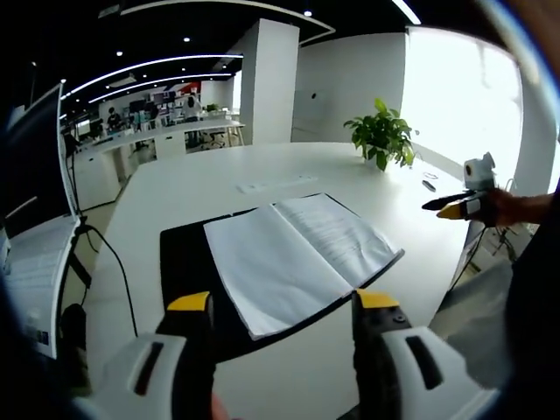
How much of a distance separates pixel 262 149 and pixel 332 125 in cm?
240.0

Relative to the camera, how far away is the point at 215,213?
0.45 m

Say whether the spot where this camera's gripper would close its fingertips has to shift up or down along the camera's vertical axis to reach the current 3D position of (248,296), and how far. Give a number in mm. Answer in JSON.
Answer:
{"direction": "down", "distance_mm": 77}

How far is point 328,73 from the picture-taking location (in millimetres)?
2591

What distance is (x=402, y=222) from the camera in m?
0.47

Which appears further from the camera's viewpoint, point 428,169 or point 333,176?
point 428,169

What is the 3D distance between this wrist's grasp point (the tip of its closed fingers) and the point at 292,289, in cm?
17.8

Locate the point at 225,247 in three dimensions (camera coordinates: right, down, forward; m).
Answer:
(-0.115, 0.075, 0.353)

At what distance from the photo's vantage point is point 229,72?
526.3cm

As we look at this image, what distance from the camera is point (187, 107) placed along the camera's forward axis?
3.57 meters

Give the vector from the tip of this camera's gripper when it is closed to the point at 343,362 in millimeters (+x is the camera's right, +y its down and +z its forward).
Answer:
(79, 148, 59)

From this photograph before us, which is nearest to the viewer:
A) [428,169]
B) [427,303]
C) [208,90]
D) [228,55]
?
[427,303]

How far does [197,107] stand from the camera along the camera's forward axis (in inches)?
146.51

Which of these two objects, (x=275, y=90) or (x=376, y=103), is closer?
(x=376, y=103)

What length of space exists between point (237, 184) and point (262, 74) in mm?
2554

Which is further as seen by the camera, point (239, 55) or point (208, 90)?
point (208, 90)

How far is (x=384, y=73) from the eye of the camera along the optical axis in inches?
71.73

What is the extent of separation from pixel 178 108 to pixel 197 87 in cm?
231.3

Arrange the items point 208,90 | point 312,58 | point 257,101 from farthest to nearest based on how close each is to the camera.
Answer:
1. point 208,90
2. point 312,58
3. point 257,101

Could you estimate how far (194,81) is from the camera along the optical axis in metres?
4.98

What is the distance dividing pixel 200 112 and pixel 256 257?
4800mm

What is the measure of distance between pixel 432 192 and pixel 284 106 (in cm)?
268.0

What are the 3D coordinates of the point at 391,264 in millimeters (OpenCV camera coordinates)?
(233, 118, 332)

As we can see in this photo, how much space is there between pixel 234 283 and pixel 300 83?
4.02 metres

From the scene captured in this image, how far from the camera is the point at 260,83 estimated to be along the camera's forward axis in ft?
7.60

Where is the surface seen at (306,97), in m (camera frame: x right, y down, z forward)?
(0.468, -2.173, 3.090)

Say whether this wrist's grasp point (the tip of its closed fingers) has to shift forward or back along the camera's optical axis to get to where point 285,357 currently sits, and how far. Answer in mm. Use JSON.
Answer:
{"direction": "forward", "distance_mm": 69}
